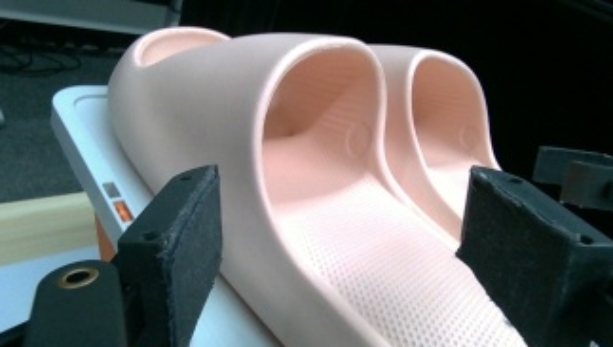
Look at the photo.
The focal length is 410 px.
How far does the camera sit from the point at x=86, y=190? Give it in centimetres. Approximately 17.4 centimetres
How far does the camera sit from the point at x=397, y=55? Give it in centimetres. Approximately 21.8 centimetres
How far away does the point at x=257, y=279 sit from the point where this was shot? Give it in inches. Approximately 5.3 inches
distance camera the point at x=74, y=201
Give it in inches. Approximately 16.2 inches
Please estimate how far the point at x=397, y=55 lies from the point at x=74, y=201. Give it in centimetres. Approximately 35.1 centimetres
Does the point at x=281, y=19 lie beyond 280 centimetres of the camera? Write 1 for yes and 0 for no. 0
